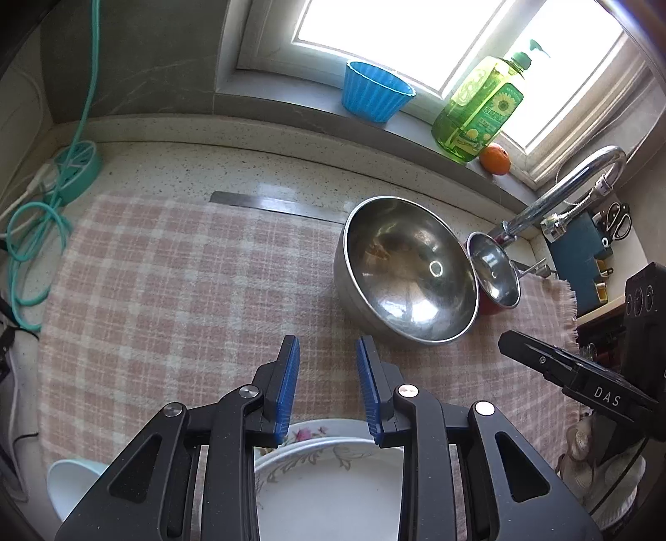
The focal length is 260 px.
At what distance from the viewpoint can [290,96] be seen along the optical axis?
29.7 cm

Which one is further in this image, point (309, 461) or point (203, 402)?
point (203, 402)

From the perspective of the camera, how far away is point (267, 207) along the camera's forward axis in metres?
0.301

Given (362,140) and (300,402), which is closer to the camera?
(300,402)

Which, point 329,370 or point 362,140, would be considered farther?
point 362,140

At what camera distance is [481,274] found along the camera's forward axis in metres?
0.317

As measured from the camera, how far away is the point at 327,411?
198mm

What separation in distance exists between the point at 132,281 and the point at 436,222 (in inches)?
11.91

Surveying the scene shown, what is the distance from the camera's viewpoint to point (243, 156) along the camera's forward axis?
0.330 m

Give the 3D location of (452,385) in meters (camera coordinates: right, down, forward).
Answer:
(0.141, 0.124, 0.248)

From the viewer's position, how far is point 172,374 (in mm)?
168

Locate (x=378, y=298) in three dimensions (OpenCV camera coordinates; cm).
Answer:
(4.4, 1.9, 22.2)

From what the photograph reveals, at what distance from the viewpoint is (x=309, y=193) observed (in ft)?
1.110

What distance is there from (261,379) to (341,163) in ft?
1.178

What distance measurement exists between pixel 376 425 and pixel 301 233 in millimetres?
225

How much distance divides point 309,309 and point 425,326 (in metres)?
0.107

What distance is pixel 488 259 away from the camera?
314 mm

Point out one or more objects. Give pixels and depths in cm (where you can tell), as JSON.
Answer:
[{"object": "checked cloth", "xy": [166, 291], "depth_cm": 19.4}, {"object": "pale bowl", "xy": [69, 482]}, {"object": "teal power strip", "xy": [77, 168]}]
